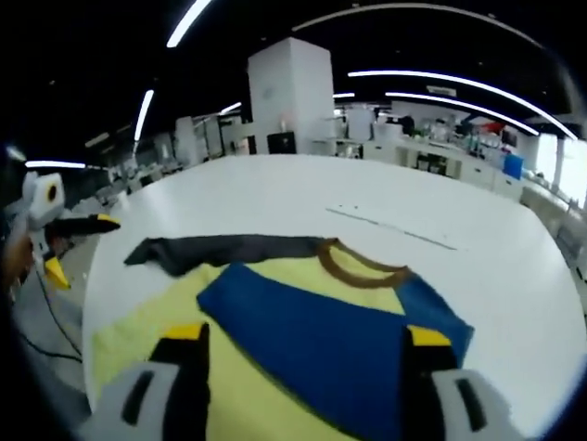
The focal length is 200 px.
<question>Relative to the point at column 223, row 306, how far back does the point at column 289, row 223 sit in metres? Format: JSON</question>
<answer>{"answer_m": 0.189}</answer>
<question>closer to camera: the point at column 340, row 278 or the point at column 391, row 368? Format: JSON</question>
<answer>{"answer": "point at column 391, row 368"}</answer>
<question>The point at column 238, row 357 — depth in metres? Format: JSON</question>
<answer>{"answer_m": 0.142}</answer>
